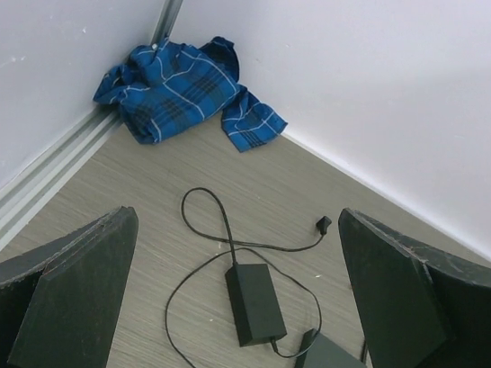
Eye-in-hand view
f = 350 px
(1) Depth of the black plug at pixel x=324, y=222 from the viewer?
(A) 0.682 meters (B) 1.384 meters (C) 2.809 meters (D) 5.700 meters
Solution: (A) 0.682 meters
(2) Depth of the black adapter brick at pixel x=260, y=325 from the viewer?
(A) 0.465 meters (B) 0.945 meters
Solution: (A) 0.465 meters
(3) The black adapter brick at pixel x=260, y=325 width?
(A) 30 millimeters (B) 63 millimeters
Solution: (B) 63 millimeters
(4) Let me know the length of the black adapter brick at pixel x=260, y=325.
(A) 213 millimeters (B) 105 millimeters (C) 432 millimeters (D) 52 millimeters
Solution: (B) 105 millimeters
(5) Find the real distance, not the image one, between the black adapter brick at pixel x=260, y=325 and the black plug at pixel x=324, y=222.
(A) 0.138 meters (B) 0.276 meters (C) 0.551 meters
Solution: (B) 0.276 meters
